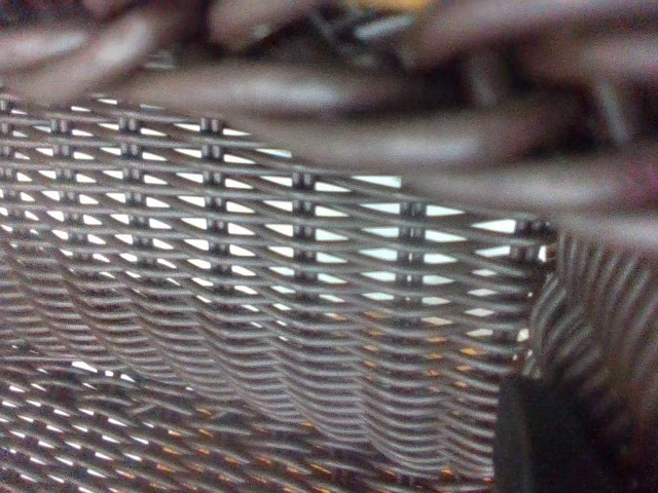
Q: In terms of depth, which comes first from the camera: the point at column 598, row 388 or the point at column 589, row 477? Format: JSON
A: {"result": "point at column 589, row 477"}
Q: depth from camera for the point at column 652, row 425
Use centimetres. Format: JSON
A: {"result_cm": 10.1}
Q: How far is the point at column 536, row 437 from me, looking through this camera, in centimetres? Format: JSON
A: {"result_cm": 9.9}
Q: what is distance of the point at column 536, row 409 to the camera
Use centimetres. Format: JSON
A: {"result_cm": 10.8}
